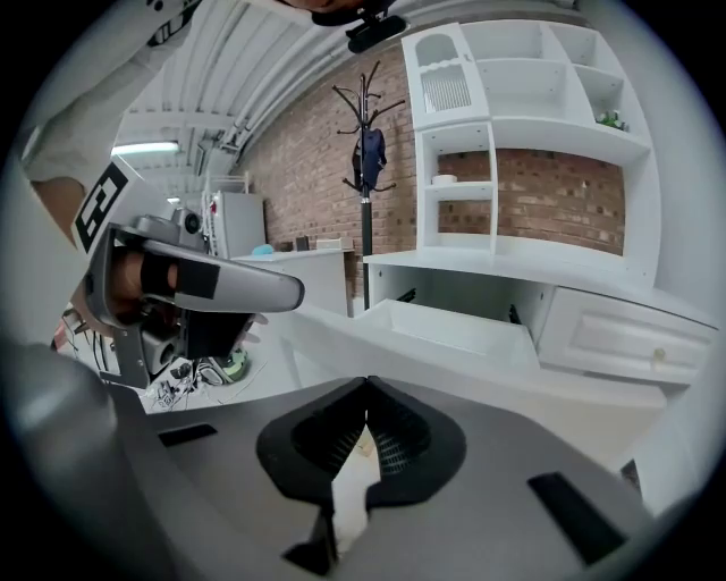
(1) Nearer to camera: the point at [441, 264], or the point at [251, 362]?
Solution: the point at [441, 264]
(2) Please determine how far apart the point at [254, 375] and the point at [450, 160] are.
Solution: about 1786 millimeters
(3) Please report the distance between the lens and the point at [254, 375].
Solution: about 984 millimeters
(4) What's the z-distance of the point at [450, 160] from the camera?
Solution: about 750 millimeters
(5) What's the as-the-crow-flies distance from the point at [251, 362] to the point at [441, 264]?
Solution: about 1398 millimeters
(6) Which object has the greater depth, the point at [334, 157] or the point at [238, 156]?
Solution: the point at [238, 156]
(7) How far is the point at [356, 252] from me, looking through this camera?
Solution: about 1298 millimeters
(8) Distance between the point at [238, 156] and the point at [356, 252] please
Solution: about 3167 millimeters
